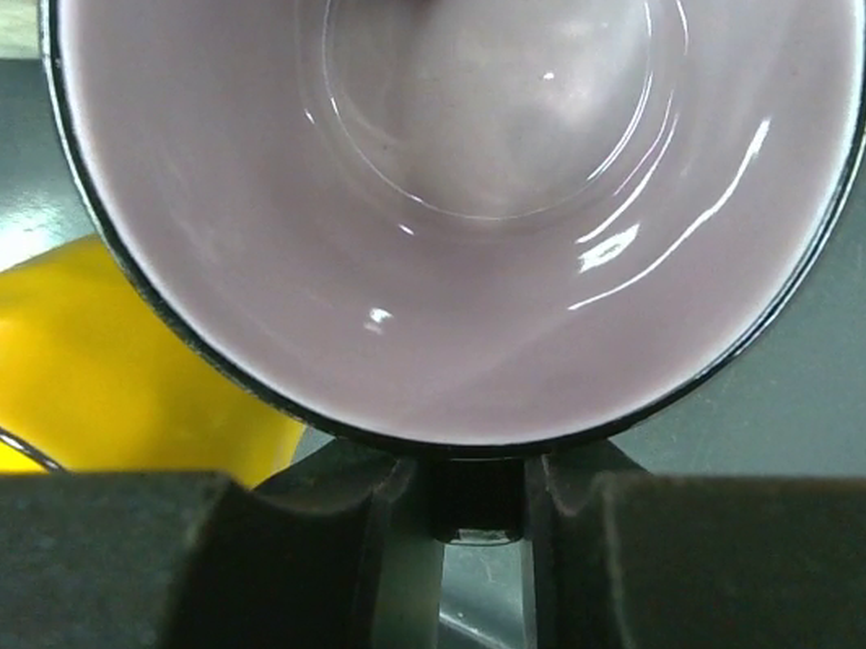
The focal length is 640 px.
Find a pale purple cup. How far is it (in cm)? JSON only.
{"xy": [469, 171], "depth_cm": 12.4}
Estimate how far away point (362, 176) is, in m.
0.12
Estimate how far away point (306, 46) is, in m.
0.11
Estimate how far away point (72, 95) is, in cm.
7.4
